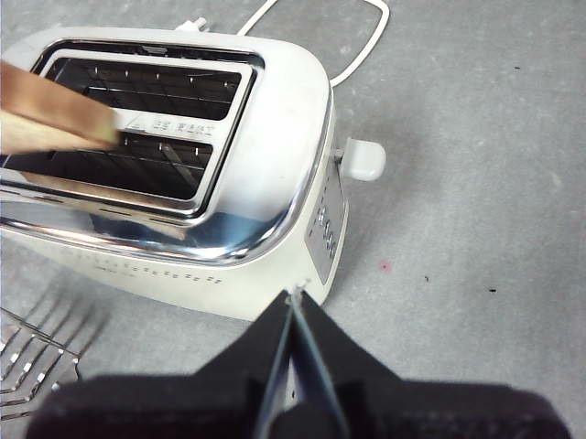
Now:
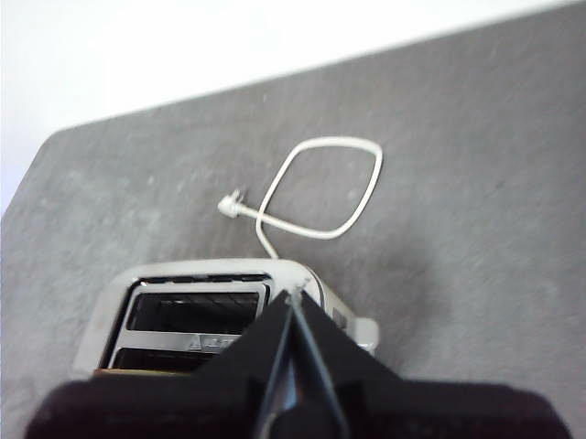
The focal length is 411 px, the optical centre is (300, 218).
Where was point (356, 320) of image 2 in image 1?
[356, 144]
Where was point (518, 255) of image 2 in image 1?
[526, 141]
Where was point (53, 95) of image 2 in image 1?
out of view
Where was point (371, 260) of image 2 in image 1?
[357, 124]
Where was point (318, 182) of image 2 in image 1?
[306, 31]
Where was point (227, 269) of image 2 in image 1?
[196, 42]
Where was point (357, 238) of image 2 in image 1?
[344, 98]
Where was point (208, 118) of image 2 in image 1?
out of view
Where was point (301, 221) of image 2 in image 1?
hidden
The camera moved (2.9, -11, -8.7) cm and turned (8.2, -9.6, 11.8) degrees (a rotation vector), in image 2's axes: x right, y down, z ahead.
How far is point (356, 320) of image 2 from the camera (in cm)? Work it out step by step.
In image 1: (356, 144)
Lens distortion: small
Corrected for the turn = (356, 144) rotated by (-8.2, 9.6, -11.8) degrees = (416, 185)
Disparity in y = 185 - 320 = -135 px
Pixels from centre = 185 - 218 = -33 px
Depth = (focal length * move down - pixels from centre * move ahead) / disparity = (411 * (-11) - (-33) * (-8.7)) / (-135) = (-4521 - 287.1) / (-135) = -4808.1 / (-135) = 35.6 cm
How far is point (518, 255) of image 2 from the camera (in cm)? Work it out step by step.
In image 1: (526, 141)
Lens distortion: small
Corrected for the turn = (526, 141) rotated by (-8.2, 9.6, -11.8) degrees = (600, 140)
Disparity in y = 140 - 255 = -115 px
Pixels from centre = 140 - 218 = -78 px
Depth = (focal length * move down - pixels from centre * move ahead) / disparity = (411 * (-11) - (-78) * (-8.7)) / (-115) = (-4521 - 678.6) / (-115) = -5199.6 / (-115) = 45.2 cm
